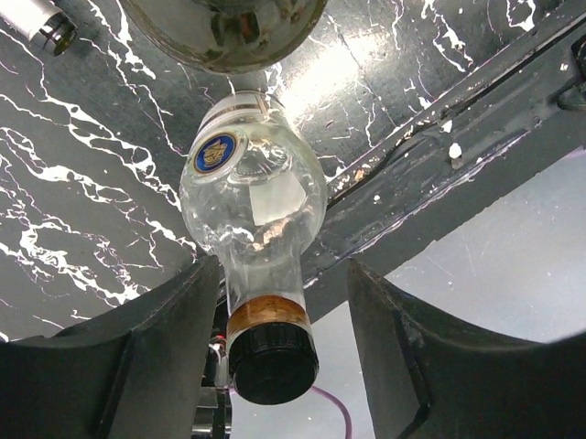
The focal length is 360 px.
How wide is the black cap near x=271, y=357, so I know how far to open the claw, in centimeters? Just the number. 2.7
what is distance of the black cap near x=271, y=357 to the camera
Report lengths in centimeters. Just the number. 10.5
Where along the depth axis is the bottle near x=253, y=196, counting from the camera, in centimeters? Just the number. 16.8
